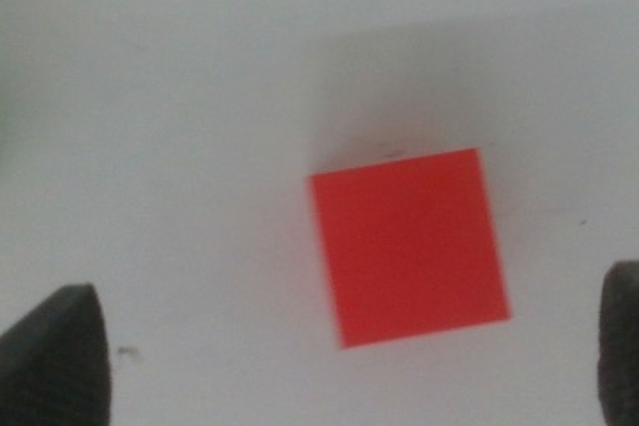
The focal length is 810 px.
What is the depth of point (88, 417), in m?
0.108
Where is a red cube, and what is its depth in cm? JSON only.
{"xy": [408, 246], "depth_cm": 22.4}
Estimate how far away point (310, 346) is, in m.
0.270
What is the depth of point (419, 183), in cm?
22.7
